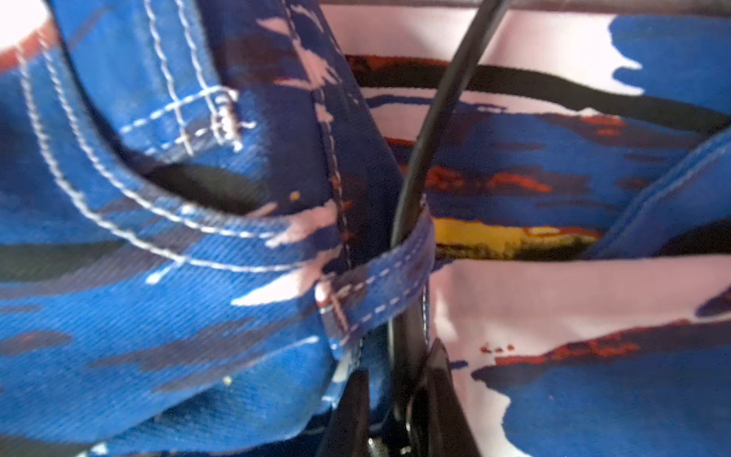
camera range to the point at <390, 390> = 95 millimeters
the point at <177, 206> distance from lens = 80 millimeters
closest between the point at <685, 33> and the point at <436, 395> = the point at <436, 395>
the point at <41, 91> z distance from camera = 85 millimeters
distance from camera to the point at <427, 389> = 86 millimeters
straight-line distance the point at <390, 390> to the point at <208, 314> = 45 millimeters
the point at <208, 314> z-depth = 90 millimeters
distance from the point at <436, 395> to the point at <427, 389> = 5 millimeters
